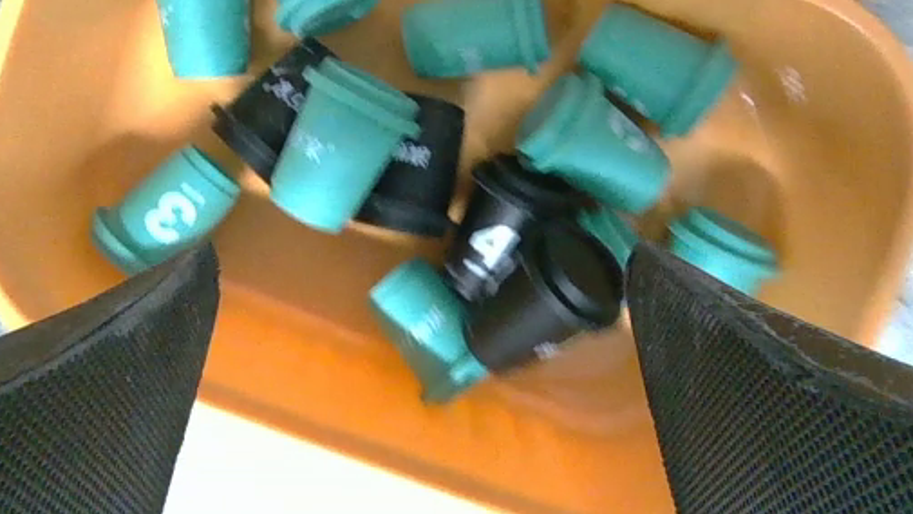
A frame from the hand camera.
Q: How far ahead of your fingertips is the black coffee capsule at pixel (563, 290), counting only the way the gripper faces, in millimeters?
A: Approximately 19 mm
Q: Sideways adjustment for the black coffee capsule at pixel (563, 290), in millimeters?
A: 41 mm right
